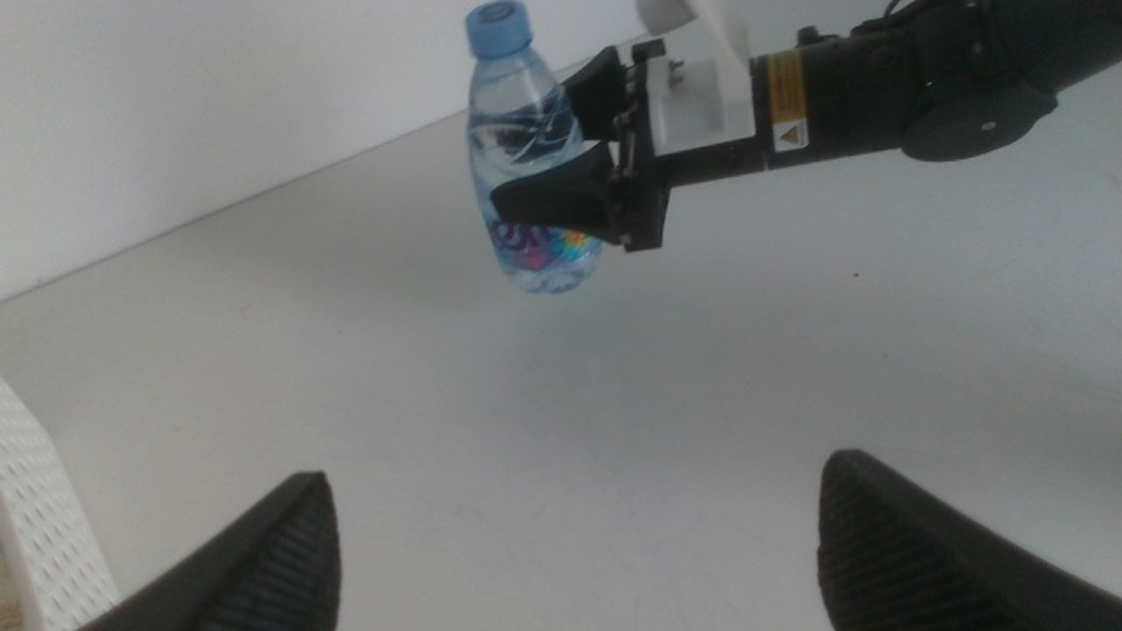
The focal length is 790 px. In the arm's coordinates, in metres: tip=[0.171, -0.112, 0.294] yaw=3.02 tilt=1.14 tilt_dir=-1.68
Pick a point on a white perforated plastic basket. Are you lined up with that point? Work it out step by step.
White perforated plastic basket: at (53, 553)
Going straight down, the gripper lands: below the image
Offset right in the image ≈ -0.248 m
Offset up in the image ≈ 0.120 m
Image right, in the arm's axes = (cos(yaw), sin(yaw)) = (cos(3.02), sin(3.02)) = (-0.993, 0.121)
Image up, in the arm's axes = (-sin(yaw), cos(yaw)) = (-0.121, -0.993)
Move = offset right * image right + offset up * image up = -0.248 * (-0.993, 0.121) + 0.120 * (-0.121, -0.993) = (0.232, -0.149) m
New position = tip + move = (0.171, -0.112) + (0.232, -0.149) = (0.403, -0.261) m
Distance to move = sqrt(0.232^2 + (-0.149)^2) = 0.276 m
Lined up (within 0.02 m)? 0.276 >= 0.02, so no
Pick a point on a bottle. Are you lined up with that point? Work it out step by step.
Bottle: at (523, 128)
Going straight down, the gripper lands: below the image
Offset right in the image ≈ -0.025 m
Offset up in the image ≈ 0.280 m
Image right, in the arm's axes = (cos(yaw), sin(yaw)) = (cos(3.02), sin(3.02)) = (-0.993, 0.121)
Image up, in the arm's axes = (-sin(yaw), cos(yaw)) = (-0.121, -0.993)
Move = offset right * image right + offset up * image up = -0.025 * (-0.993, 0.121) + 0.280 * (-0.121, -0.993) = (-0.009, -0.281) m
New position = tip + move = (0.171, -0.112) + (-0.009, -0.281) = (0.162, -0.393) m
Distance to move = sqrt((-0.009)^2 + (-0.281)^2) = 0.281 m
Lined up (within 0.02 m)? 0.281 >= 0.02, so no
